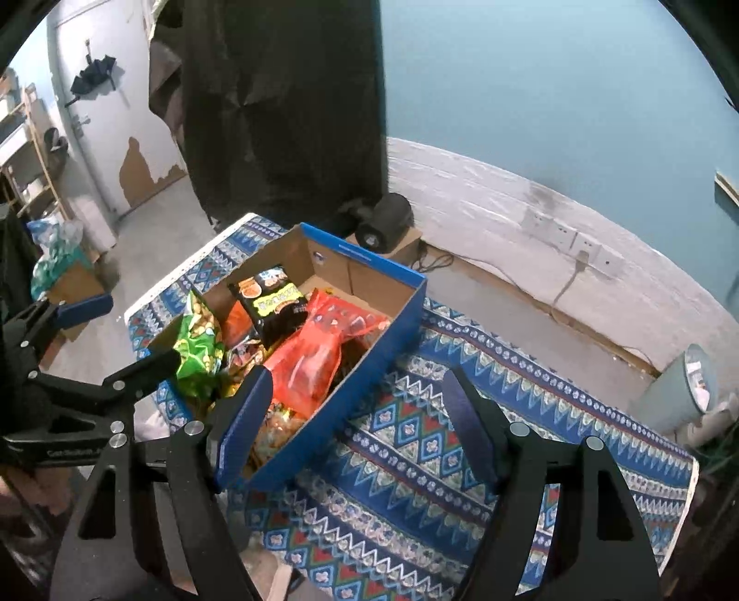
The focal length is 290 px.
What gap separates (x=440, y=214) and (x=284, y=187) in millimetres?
544

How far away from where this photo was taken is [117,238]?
150.0cm

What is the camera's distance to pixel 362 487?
0.269 metres

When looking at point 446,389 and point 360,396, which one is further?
point 360,396

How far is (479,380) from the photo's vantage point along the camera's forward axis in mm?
351

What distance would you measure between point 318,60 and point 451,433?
32.03 inches

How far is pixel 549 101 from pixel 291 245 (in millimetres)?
705

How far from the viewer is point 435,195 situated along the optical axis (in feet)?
2.954

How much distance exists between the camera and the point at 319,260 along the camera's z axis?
0.475 metres

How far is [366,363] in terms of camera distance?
285 millimetres

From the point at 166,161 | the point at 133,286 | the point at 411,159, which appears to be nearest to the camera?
the point at 411,159

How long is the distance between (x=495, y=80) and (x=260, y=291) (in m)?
0.752

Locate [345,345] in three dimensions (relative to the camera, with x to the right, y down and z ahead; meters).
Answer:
(-0.013, 0.049, 0.304)

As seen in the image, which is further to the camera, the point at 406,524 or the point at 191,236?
the point at 191,236

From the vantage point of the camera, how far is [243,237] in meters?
0.591

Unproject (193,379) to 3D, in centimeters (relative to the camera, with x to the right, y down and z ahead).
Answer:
(-18.3, 8.9, 27.0)

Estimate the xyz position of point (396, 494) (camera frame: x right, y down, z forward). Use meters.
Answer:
(0.044, 0.221, 0.267)

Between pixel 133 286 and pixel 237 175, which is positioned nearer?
pixel 237 175

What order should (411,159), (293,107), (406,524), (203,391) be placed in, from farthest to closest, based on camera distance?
(411,159) > (293,107) > (203,391) > (406,524)

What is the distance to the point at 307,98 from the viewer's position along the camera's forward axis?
566mm

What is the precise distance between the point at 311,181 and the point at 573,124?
72.9 centimetres

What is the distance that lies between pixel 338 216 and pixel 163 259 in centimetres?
103.9

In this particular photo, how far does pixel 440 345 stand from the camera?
391 millimetres
